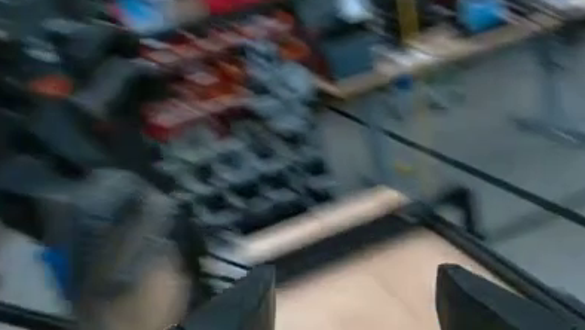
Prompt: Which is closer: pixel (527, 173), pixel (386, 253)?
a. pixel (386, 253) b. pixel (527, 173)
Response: a

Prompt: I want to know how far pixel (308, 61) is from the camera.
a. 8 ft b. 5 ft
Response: a

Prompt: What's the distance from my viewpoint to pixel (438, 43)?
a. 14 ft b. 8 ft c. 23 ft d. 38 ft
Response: b

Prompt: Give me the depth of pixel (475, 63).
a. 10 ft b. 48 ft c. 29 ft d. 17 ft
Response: d

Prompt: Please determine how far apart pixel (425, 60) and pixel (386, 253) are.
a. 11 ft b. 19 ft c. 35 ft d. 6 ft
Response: d

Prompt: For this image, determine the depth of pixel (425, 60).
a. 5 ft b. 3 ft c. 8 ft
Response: c

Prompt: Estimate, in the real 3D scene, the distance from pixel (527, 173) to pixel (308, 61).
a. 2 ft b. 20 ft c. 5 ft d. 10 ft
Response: c

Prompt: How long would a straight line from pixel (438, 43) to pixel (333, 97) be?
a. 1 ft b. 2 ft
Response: b

